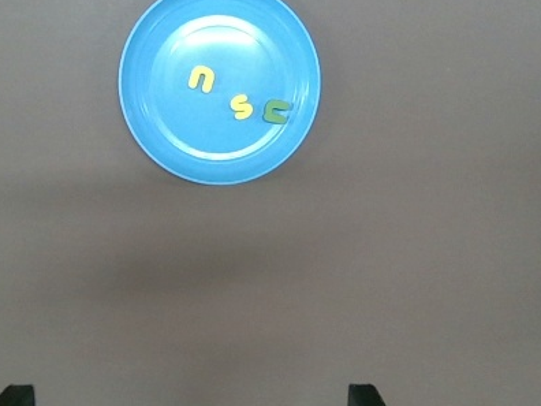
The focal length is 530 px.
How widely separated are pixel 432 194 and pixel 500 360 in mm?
243

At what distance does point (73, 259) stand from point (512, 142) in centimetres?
50.2

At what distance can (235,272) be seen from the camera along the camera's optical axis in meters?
0.593

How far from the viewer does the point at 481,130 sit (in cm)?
60.1

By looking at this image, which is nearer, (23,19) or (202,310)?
(23,19)

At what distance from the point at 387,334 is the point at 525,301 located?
0.175 m

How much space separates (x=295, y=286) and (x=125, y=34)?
0.328 m

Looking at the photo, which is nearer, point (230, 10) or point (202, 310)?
point (230, 10)

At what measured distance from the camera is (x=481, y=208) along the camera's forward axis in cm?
62.6

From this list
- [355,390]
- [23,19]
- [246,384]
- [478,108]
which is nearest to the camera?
[355,390]

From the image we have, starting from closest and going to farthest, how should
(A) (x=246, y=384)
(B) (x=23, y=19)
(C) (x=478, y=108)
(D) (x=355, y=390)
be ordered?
(D) (x=355, y=390)
(B) (x=23, y=19)
(C) (x=478, y=108)
(A) (x=246, y=384)

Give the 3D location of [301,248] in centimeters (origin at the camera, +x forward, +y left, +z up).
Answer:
(59.9, -3.3, -5.0)

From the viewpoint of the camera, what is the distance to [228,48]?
525 millimetres

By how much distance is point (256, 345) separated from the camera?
0.621 meters

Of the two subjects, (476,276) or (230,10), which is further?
(476,276)

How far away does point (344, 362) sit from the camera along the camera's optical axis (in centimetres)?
64.8

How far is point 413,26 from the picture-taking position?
557 mm

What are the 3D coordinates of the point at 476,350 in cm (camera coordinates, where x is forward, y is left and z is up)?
(67.5, -25.2, -18.2)

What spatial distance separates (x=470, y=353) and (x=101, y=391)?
44.9 centimetres

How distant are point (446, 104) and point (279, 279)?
26.4cm

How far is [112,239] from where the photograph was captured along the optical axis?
559mm

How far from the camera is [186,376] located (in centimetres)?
61.6

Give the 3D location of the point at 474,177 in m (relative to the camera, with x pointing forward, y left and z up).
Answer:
(0.614, -0.228, 0.029)
